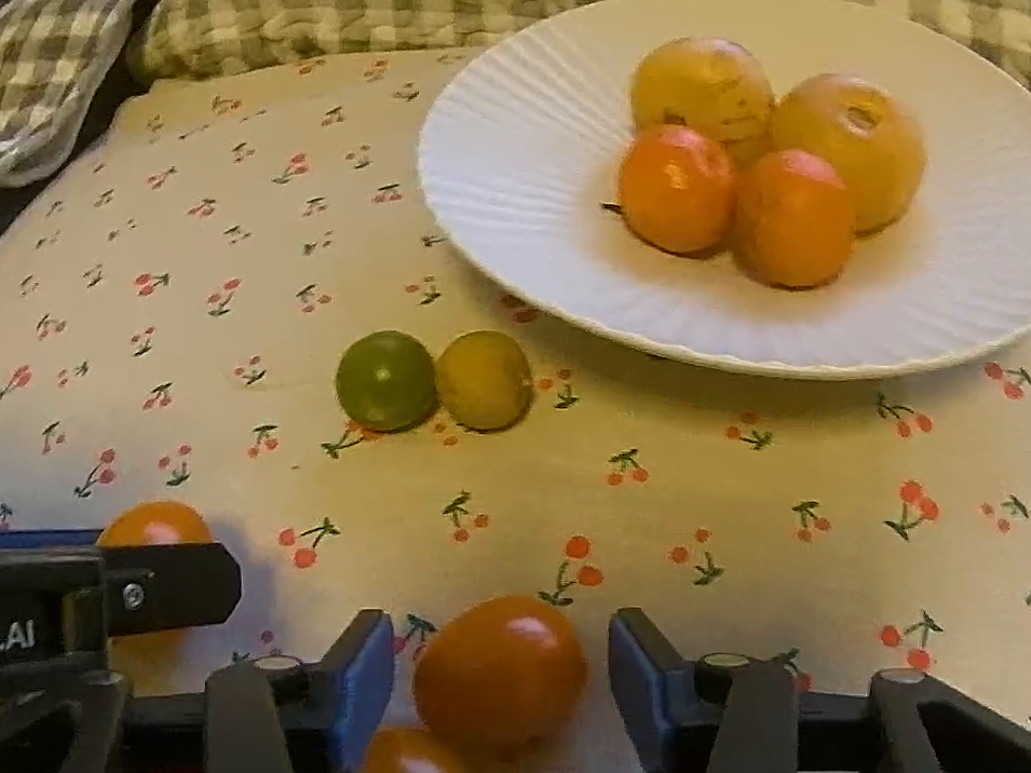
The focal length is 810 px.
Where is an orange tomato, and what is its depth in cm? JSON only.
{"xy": [500, 679], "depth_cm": 15.1}
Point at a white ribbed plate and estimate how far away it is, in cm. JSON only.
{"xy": [524, 143], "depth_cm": 25.2}
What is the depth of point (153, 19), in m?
0.38
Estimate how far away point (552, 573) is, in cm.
19.1
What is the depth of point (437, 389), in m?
0.22
